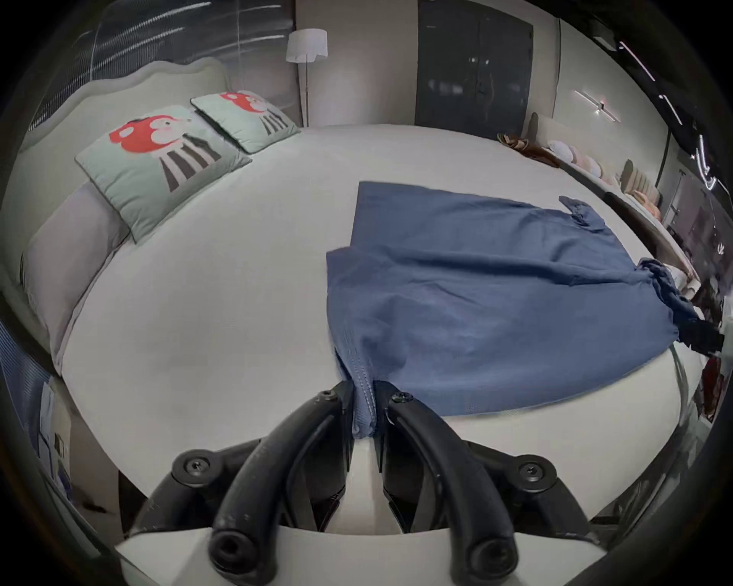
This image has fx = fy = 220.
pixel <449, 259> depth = 0.19 m
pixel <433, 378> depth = 0.13 m
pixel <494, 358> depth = 0.14 m
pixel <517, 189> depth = 0.35 m
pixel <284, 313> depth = 0.17 m
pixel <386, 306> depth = 0.16 m
